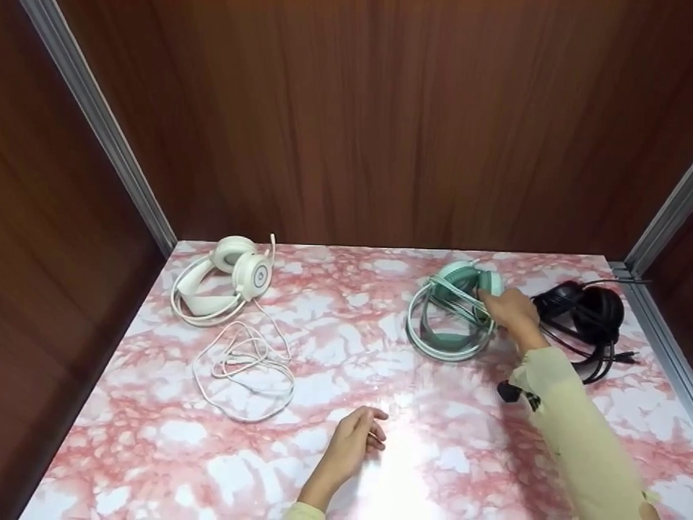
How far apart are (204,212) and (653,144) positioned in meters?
0.991

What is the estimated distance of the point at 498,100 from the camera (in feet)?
2.275

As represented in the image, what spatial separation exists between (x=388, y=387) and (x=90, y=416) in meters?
0.552

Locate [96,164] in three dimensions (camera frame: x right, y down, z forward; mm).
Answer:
(-504, -192, 787)

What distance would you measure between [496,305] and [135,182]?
810mm

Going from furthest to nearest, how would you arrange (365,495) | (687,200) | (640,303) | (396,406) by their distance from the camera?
(640,303), (687,200), (396,406), (365,495)

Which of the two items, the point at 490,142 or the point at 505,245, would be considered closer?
the point at 490,142

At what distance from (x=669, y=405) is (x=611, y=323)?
0.558 ft

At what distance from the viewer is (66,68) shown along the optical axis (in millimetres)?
692

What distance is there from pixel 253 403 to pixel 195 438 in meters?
0.109

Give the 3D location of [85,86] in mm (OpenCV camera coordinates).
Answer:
(-482, -319, 722)

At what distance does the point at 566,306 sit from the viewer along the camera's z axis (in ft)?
2.434

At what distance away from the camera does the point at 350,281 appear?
906 mm

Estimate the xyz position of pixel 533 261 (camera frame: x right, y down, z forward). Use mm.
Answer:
(464, 4, 924)

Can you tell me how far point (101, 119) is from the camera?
0.765 meters

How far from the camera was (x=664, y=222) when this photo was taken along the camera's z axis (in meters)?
0.823

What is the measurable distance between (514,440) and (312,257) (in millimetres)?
590

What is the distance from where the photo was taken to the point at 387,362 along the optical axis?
0.758 metres

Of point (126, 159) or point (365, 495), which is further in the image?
point (126, 159)

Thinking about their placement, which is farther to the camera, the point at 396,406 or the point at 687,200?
the point at 687,200

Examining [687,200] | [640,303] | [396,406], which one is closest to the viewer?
[396,406]

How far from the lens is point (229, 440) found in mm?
669

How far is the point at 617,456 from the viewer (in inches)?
16.42
